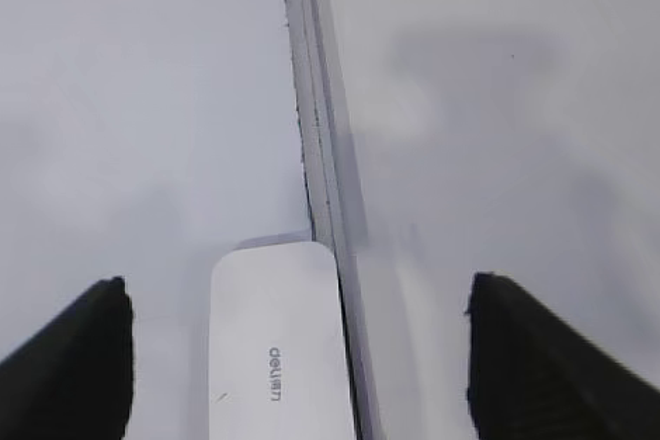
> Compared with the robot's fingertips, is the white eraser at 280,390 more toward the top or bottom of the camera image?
bottom
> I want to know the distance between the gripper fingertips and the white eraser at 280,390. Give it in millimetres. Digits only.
179
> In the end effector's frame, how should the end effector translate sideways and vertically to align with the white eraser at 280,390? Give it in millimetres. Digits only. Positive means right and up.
-5, -127
